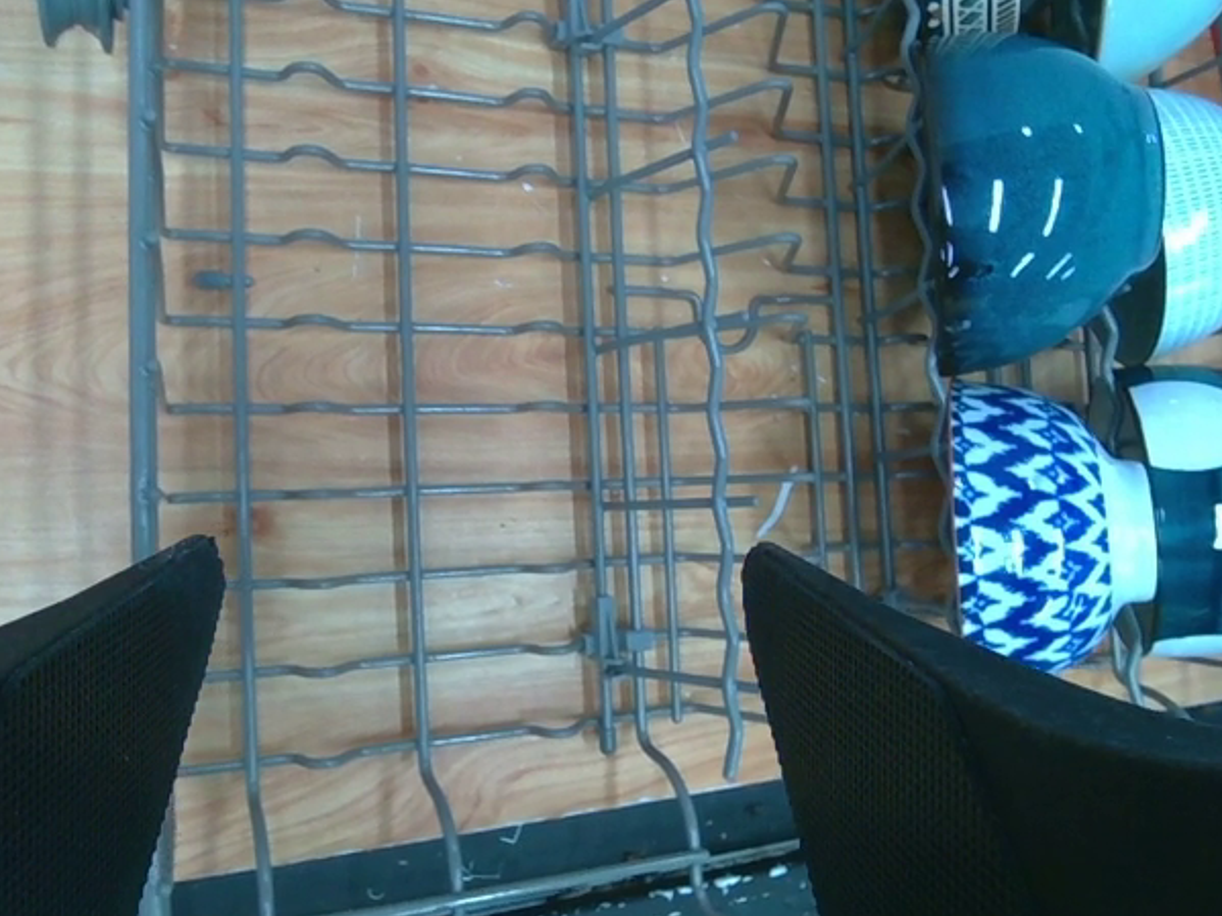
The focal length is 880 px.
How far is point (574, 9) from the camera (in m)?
0.344
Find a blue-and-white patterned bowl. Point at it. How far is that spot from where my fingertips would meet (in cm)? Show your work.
Where the fingertips would meet: pixel (476, 559), depth ~ 14.9 cm
Blue-and-white patterned bowl: pixel (1039, 604), depth ~ 27.8 cm
Forward = object depth - fingertip depth = 27.8 - 14.9 = 12.9 cm
Right of the fingertips ~ 17.9 cm
Down from the fingertips ~ 3.1 cm
Straight-line distance = sqrt(forward**2 + right**2 + down**2) = sqrt(12.9**2 + 17.9**2 + 3.1**2) = 22.3 cm
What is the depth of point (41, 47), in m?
0.290
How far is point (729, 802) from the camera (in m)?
0.345
